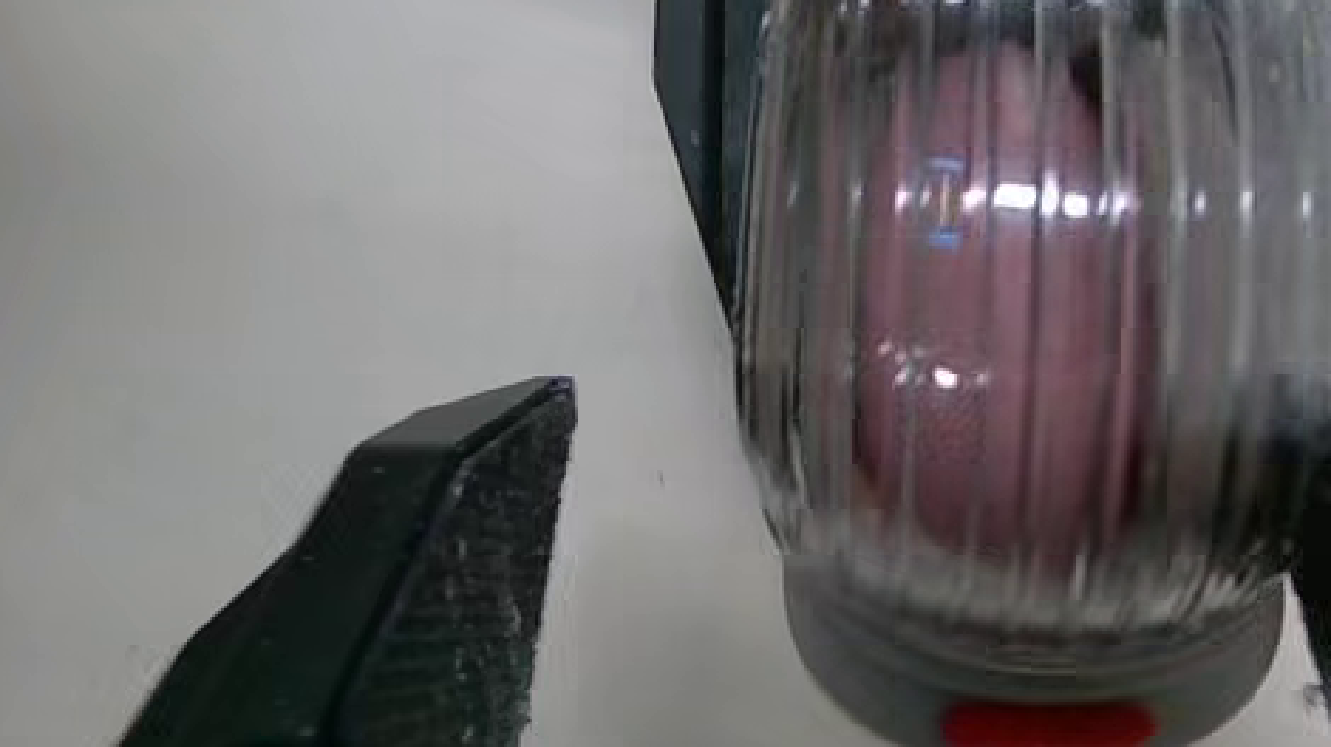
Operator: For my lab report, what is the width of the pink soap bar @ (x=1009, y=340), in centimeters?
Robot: Around 2.0 cm, I'd say.
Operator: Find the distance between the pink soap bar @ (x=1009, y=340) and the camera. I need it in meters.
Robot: About 0.078 m.
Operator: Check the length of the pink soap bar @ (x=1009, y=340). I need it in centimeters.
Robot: Around 3.7 cm, longest side.
